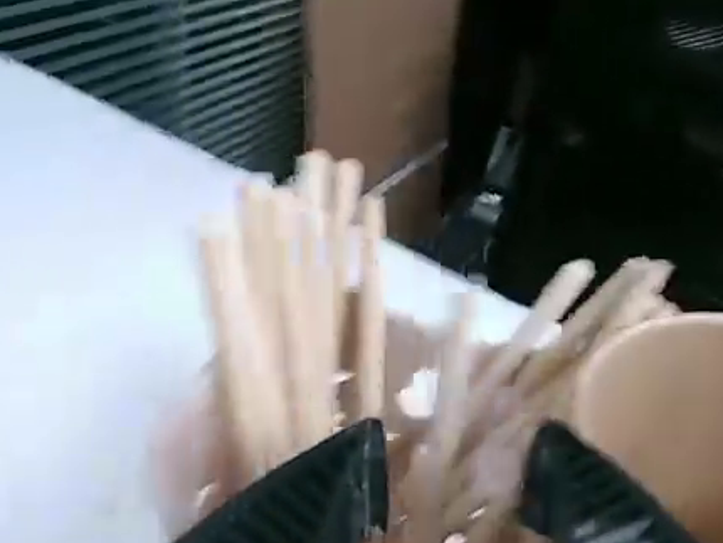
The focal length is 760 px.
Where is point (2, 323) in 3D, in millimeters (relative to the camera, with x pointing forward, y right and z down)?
(370, -166, 25)

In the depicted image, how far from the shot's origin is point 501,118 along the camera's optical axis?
6.392 ft

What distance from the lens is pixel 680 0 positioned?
455mm

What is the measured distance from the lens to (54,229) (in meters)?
0.43

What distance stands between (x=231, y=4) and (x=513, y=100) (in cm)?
101.3

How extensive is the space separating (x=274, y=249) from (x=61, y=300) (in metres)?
0.27

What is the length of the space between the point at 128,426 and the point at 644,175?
15.96 inches

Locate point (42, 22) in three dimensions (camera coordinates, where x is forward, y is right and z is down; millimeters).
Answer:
(832, -324, -254)

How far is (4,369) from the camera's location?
34.9cm

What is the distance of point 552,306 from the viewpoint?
0.17 metres

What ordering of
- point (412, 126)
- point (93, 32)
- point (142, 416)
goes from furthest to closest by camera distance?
point (412, 126), point (93, 32), point (142, 416)

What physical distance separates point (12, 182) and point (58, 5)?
0.46 m

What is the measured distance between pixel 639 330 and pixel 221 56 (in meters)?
1.00

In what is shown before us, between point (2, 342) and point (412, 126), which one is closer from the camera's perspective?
point (2, 342)

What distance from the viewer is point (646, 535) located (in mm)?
97

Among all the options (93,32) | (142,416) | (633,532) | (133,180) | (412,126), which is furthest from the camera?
(412,126)

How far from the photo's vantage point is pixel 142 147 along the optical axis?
510mm

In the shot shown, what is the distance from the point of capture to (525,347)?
0.542 feet

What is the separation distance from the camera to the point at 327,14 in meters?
1.07

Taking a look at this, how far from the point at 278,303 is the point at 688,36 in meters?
0.41

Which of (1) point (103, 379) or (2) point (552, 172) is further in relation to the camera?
(2) point (552, 172)

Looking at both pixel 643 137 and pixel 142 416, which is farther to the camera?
pixel 643 137

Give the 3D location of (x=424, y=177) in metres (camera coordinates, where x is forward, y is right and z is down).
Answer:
(1.585, 0.132, -0.196)
